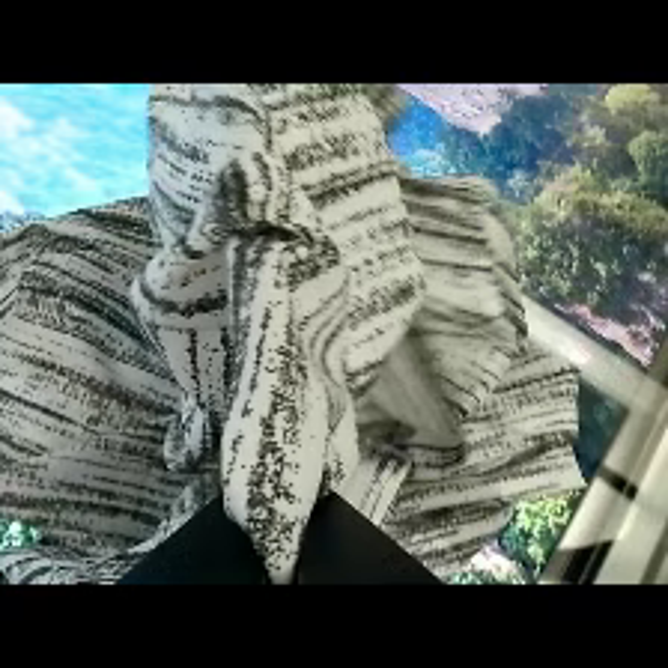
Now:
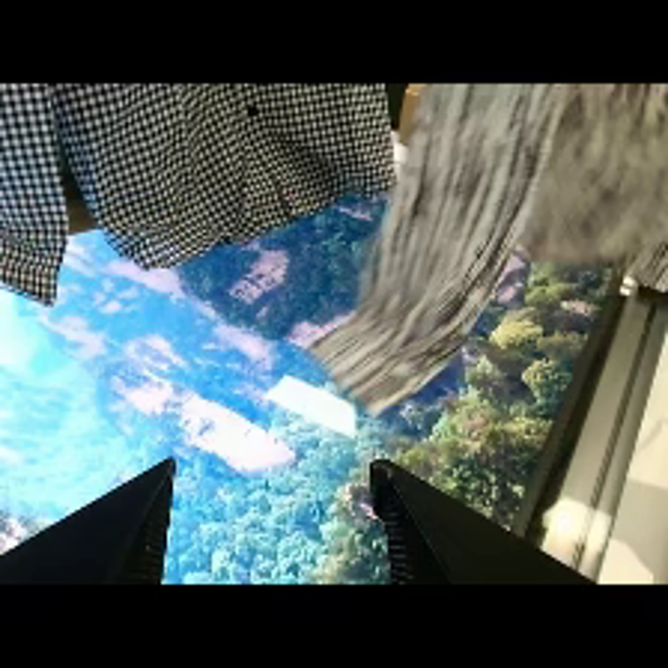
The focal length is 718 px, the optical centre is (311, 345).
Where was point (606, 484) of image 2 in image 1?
out of view
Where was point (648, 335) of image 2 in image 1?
out of view
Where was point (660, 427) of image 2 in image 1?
out of view
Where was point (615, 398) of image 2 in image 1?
out of view
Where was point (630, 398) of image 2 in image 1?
out of view
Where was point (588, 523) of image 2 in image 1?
out of view
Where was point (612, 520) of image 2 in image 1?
out of view
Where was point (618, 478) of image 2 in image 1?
out of view
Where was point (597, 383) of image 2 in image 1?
out of view
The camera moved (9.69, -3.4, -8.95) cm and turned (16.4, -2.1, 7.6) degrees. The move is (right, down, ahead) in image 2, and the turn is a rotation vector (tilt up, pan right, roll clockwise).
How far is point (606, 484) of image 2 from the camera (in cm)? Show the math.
In image 1: out of view, so can't triangulate
Depth by eye ≈ 52.5 cm
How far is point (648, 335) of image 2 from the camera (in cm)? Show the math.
In image 1: out of view, so can't triangulate
Depth by eye ≈ 61.4 cm
